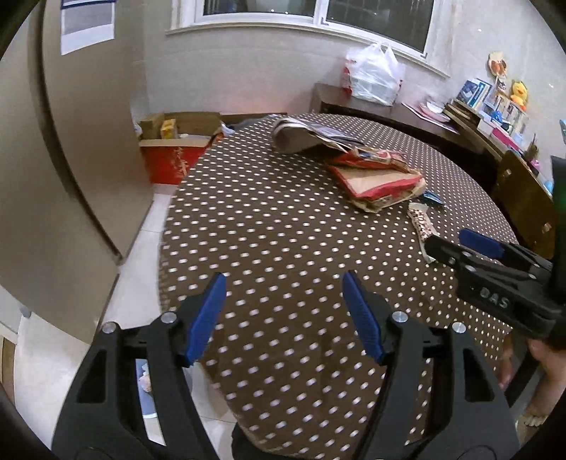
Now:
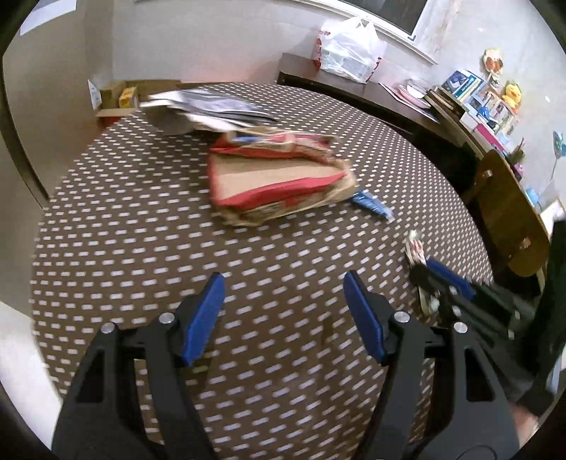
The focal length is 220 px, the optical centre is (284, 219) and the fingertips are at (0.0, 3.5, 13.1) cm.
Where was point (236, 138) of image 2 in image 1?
[359, 154]
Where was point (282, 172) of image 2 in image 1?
[386, 177]
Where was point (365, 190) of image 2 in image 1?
[428, 190]
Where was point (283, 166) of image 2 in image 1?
[383, 173]
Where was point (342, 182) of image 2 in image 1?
[419, 182]
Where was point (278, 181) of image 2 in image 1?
[387, 182]
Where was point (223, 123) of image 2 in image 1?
[340, 144]
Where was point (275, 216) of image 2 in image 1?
[387, 205]
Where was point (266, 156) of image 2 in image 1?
[375, 167]
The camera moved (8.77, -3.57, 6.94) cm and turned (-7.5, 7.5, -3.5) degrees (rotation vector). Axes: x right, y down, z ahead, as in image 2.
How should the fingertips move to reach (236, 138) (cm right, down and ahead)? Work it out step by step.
In image 1: (359, 154)
Lens distortion: too large to triangulate
Depth ≈ 13.9 cm
Right of the camera ≈ -3.3 cm
Down from the camera ≈ -5.4 cm
From the fingertips = (right, down, depth) − fingertips = (-3.3, -5.4, 13.9) − (0.0, 3.5, 13.1) = (-3.3, -8.9, 0.8) cm
Would the fingertips close on that exact spot? no
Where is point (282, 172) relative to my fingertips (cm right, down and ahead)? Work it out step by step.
In image 1: (386, 177)
Lens distortion: too large to triangulate
Depth ≈ 15.3 cm
Right of the camera = (x − centre x) × depth / focal length = (282 − 284) × 15.3 / 220 = -0.1 cm
Down from the camera = (y − centre y) × depth / focal length = (172 − 219) × 15.3 / 220 = -3.3 cm
From the fingertips = (right, down, depth) − fingertips = (-0.1, -3.3, 15.3) − (0.0, 3.5, 13.1) = (-0.1, -6.8, 2.2) cm
Would the fingertips close on that exact spot? no
